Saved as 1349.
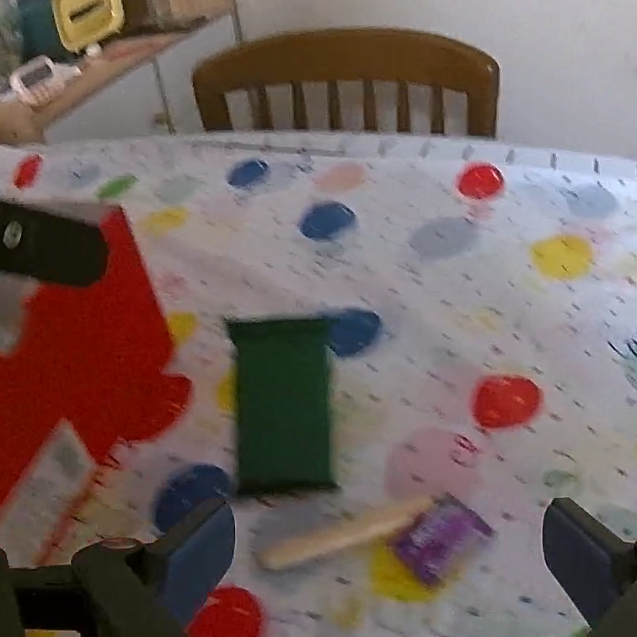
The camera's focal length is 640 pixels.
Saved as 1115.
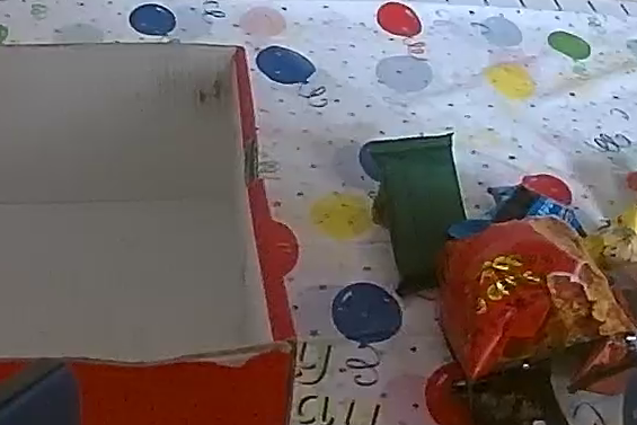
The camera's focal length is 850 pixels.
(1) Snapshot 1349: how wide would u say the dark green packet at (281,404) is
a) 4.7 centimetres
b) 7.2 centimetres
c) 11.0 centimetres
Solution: a)
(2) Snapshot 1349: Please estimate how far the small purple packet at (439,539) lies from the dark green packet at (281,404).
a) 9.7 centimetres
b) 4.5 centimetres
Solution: a)
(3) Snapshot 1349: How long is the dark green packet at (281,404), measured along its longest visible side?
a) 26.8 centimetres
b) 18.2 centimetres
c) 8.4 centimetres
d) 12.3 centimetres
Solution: c)
